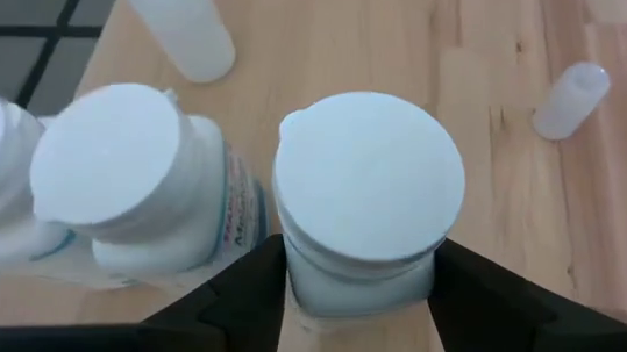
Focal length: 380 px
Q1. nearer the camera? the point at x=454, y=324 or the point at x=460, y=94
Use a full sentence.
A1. Between the point at x=454, y=324 and the point at x=460, y=94, the one more in the foreground is the point at x=454, y=324.

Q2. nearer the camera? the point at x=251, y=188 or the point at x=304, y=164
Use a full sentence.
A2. Between the point at x=251, y=188 and the point at x=304, y=164, the one more in the foreground is the point at x=304, y=164.

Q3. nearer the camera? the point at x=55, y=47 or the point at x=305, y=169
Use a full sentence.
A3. Between the point at x=55, y=47 and the point at x=305, y=169, the one more in the foreground is the point at x=305, y=169.

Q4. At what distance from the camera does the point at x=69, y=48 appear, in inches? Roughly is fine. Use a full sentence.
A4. Seen from the camera, the point at x=69, y=48 lies at a depth of 61 in.

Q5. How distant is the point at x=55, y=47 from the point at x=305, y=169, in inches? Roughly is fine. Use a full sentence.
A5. The point at x=305, y=169 and the point at x=55, y=47 are 75 in apart.

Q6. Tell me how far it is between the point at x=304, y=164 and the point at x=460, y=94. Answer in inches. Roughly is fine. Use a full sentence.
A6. The distance of the point at x=304, y=164 from the point at x=460, y=94 is about 12 in.

